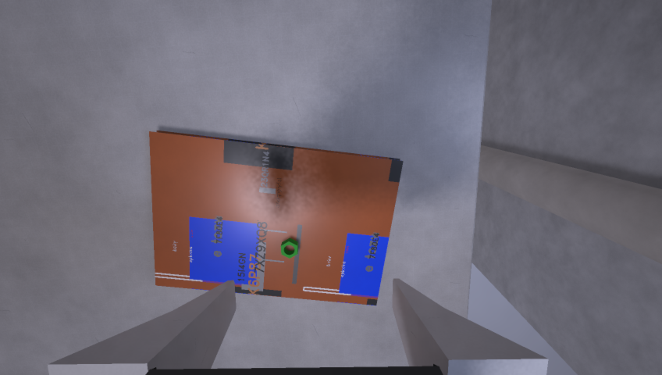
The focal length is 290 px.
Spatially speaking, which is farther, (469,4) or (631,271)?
(631,271)

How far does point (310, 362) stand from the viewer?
0.923 feet

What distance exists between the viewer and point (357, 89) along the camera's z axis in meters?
0.22

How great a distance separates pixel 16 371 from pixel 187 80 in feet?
1.06

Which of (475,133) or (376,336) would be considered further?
(376,336)

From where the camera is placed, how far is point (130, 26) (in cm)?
20.3

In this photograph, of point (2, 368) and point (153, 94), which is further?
point (2, 368)

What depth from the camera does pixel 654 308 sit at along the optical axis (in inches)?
16.92

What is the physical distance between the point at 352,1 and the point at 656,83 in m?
0.49

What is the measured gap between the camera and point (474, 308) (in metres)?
1.22

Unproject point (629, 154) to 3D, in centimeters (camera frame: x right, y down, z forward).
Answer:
(45.9, -5.1, 45.2)

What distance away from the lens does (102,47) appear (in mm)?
206

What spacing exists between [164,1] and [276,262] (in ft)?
0.67

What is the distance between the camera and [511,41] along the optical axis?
2.349ft

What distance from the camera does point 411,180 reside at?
0.774ft

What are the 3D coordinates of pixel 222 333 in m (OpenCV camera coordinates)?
(-0.052, 0.070, 0.140)

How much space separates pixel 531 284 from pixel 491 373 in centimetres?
77.1
